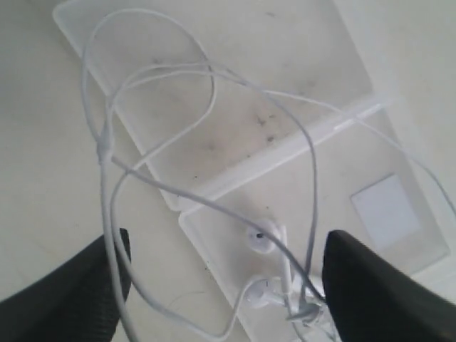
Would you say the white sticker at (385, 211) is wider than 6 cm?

No.

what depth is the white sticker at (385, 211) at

Roughly 17.5 cm.

